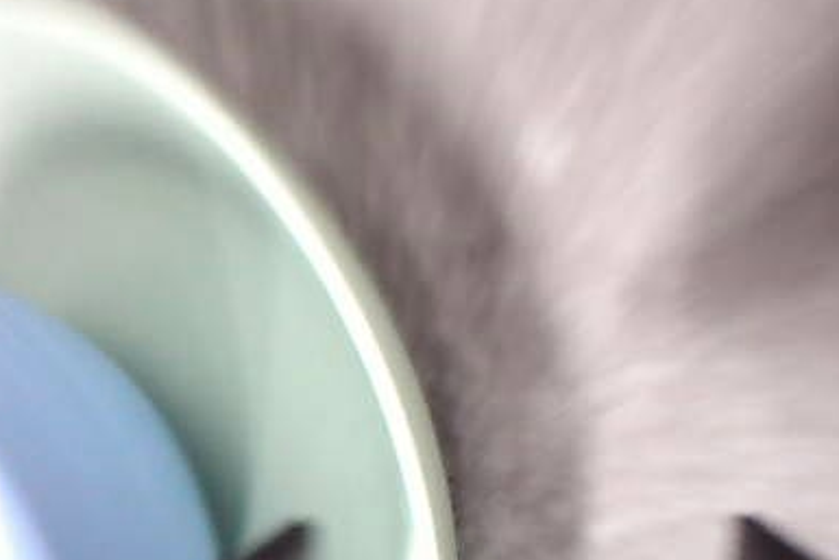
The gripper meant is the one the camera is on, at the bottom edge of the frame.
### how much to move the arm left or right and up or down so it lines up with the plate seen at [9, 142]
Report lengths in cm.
11.4 left / 2.8 up

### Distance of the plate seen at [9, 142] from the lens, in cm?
21.9

